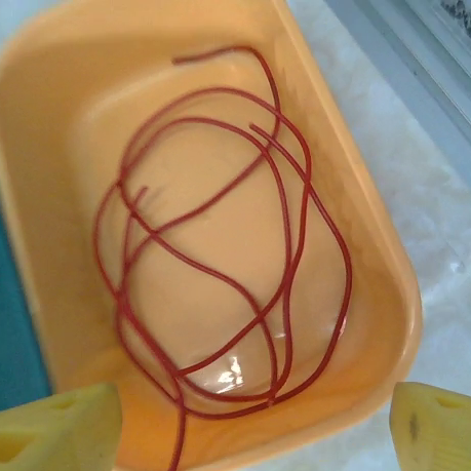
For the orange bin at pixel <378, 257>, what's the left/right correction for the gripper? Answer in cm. 5.3 right
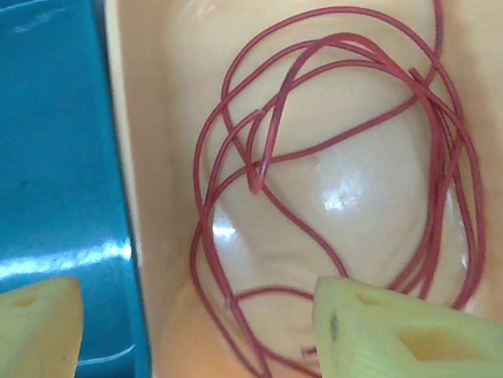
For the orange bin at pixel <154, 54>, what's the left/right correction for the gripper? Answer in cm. 2.0 left
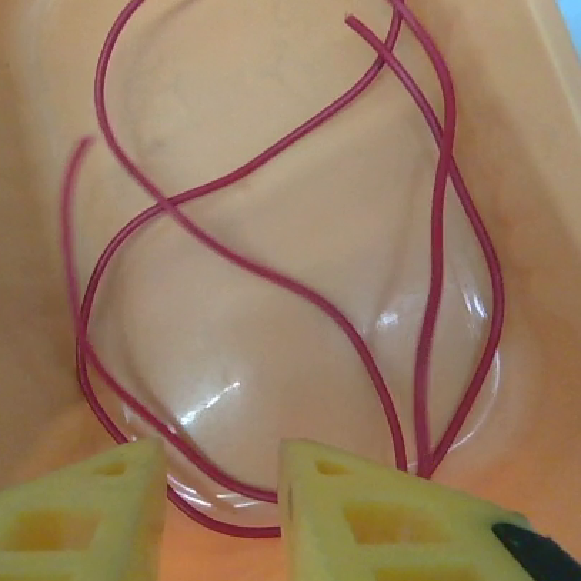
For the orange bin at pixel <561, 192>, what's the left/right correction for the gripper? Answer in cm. 8.1 right
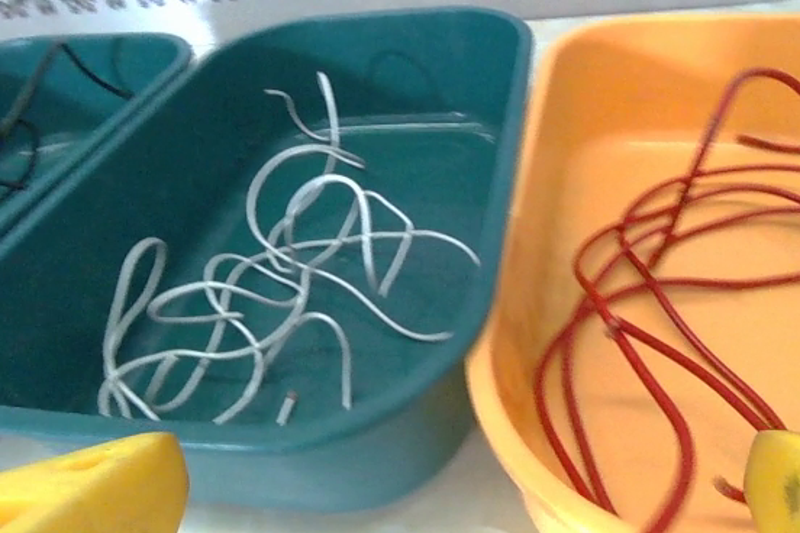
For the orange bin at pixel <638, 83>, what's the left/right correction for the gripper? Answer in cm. 8.6 right
